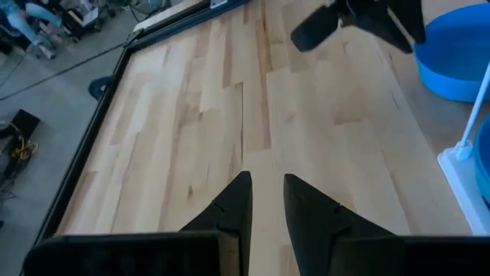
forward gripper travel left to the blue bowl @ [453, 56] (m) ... 0.22
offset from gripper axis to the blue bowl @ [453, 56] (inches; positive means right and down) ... (10, -2)
